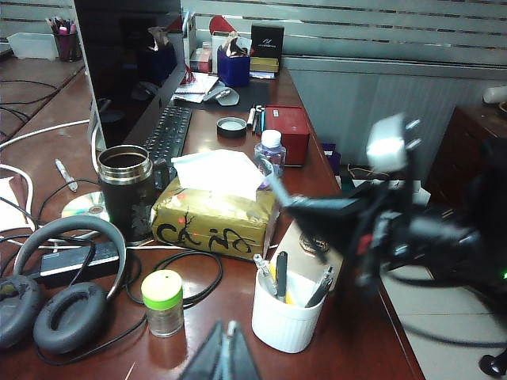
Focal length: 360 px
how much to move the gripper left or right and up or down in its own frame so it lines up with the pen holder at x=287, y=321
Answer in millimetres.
You'd move 41 millimetres right and 275 millimetres down.
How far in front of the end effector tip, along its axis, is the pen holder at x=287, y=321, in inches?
I'd say 9.7 inches.
